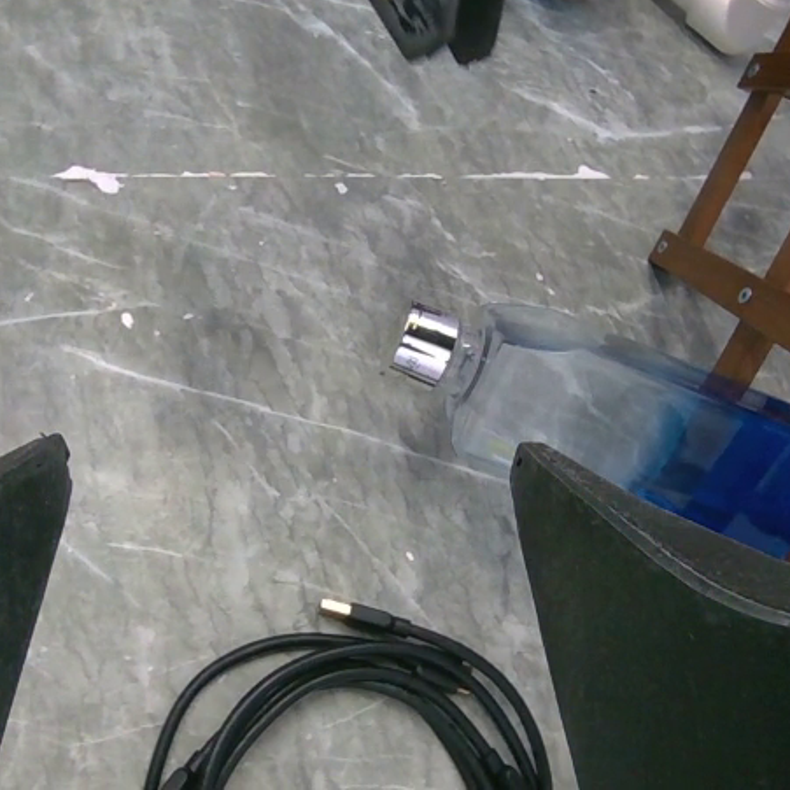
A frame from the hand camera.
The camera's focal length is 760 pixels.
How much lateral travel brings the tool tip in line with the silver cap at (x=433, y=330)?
Right: 5 cm.
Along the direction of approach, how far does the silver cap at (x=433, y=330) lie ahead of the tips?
12 cm.
